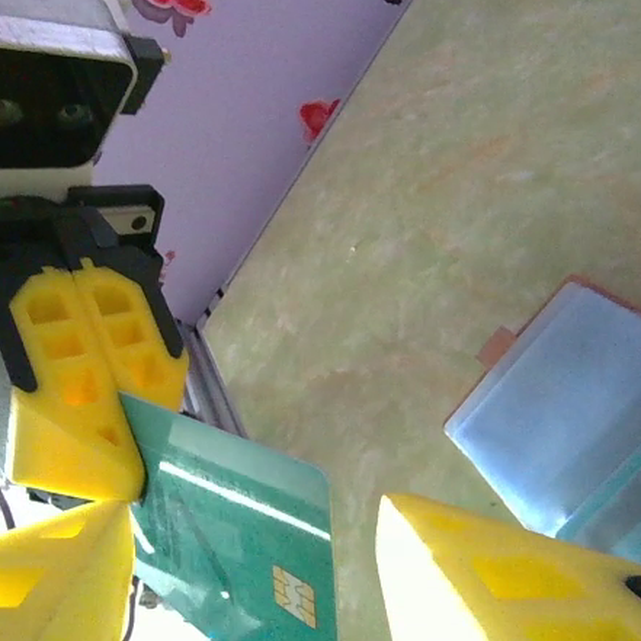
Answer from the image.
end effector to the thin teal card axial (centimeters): 1.8
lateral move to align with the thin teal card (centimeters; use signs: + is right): -0.5
